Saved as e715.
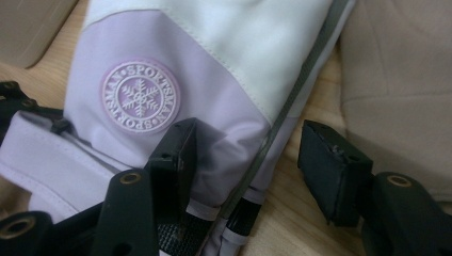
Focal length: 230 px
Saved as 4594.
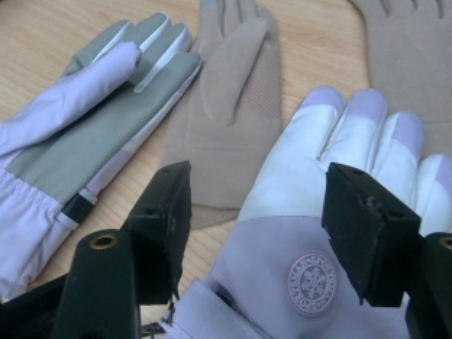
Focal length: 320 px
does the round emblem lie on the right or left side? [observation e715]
left
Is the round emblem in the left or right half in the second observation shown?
right
